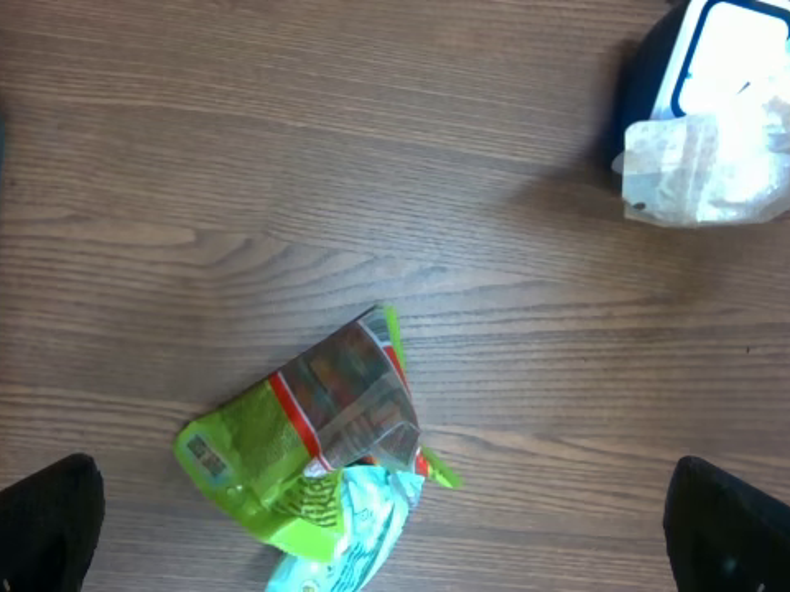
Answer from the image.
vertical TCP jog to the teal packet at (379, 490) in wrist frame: Down by 189mm
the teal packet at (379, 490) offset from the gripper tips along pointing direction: 182mm
